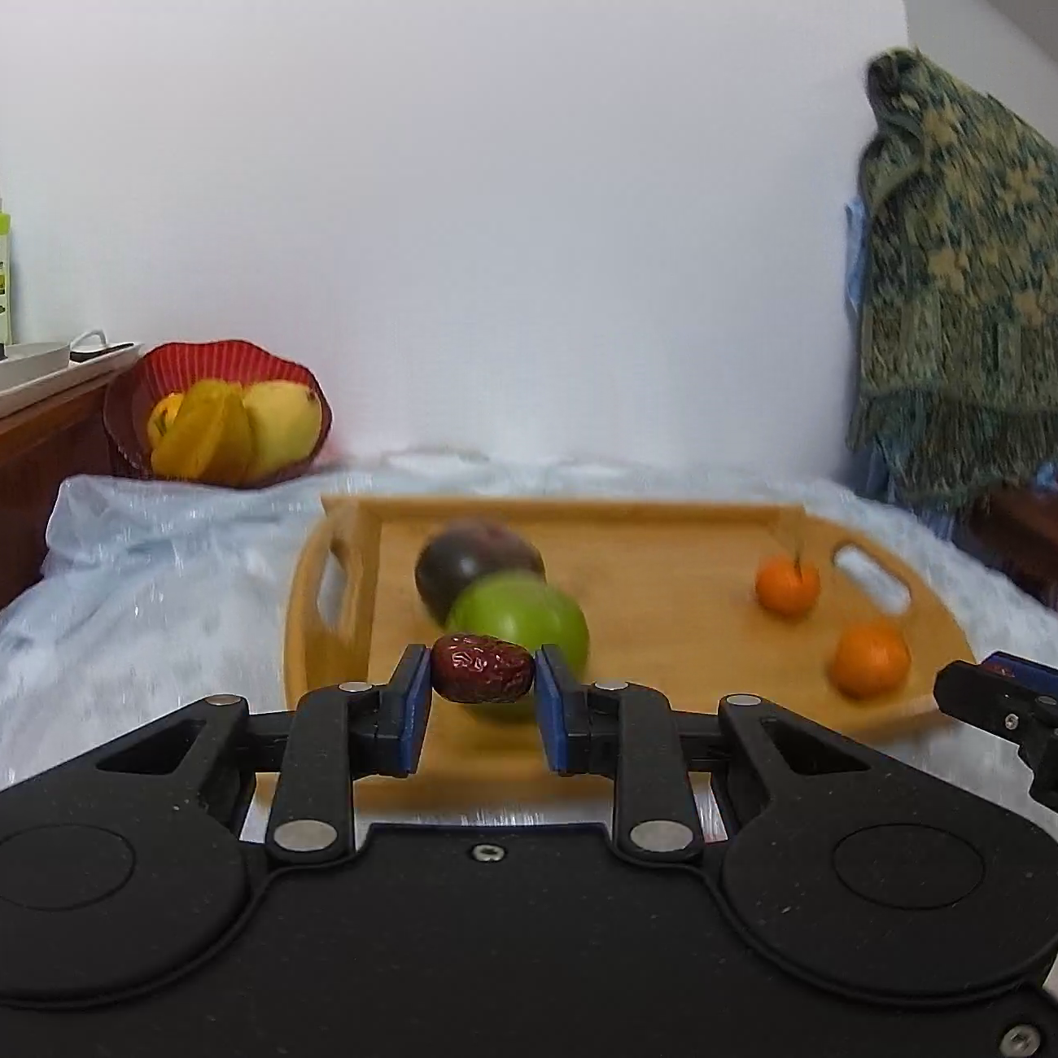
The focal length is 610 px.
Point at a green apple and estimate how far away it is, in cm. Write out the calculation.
Position in the image: (514, 608)
Edge pixels: (462, 592), (589, 637)
Apparent span = √((589 - 462)² + (637 - 592)²) = 135 px
Actual span ≈ 5.3 cm
Depth = focal length × actual span / apparent span = 610 × 5.3 / 135 = 23.9 cm
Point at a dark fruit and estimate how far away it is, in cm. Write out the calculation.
Position in the image: (469, 548)
Edge pixels: (417, 589), (521, 537)
Apparent span = √((521 - 417)² + (589 - 537)²) = 116 px
Actual span ≈ 5.9 cm
Depth = focal length × actual span / apparent span = 610 × 5.9 / 116 = 31.0 cm
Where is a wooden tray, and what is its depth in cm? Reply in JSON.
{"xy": [659, 578], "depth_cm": 36.9}
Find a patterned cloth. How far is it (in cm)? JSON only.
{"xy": [976, 269], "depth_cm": 60.0}
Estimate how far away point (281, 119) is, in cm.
54.8
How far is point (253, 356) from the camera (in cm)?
60.0
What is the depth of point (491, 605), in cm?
23.0
